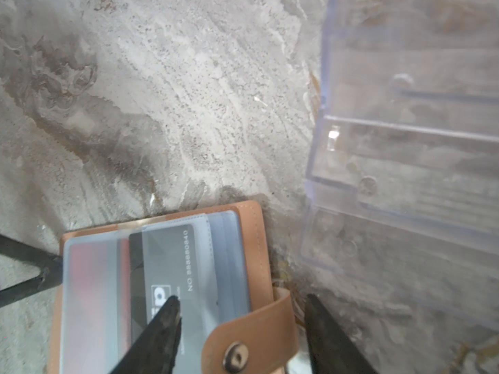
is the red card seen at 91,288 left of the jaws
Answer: Yes.
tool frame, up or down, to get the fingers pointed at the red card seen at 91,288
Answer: Down.
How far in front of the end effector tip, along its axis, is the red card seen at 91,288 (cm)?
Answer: Approx. 4.0 cm.
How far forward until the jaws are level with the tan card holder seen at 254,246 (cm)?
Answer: Approx. 2.9 cm.
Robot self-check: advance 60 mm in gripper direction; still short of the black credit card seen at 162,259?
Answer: No.
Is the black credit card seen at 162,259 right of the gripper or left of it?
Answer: Left.
